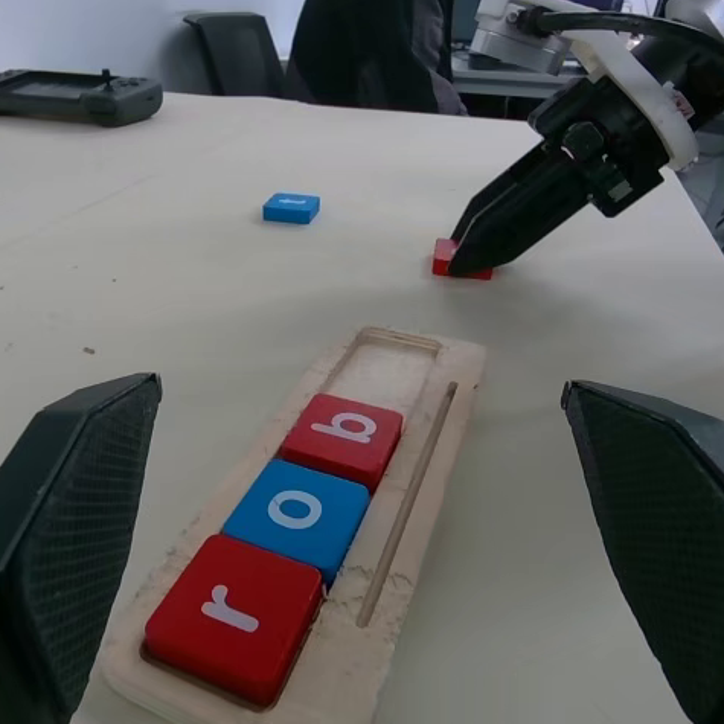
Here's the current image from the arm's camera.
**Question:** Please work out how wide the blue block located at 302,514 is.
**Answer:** 0.030 m

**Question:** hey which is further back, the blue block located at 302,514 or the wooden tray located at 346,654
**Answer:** the blue block

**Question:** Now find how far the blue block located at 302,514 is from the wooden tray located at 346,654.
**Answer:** 0.036 m

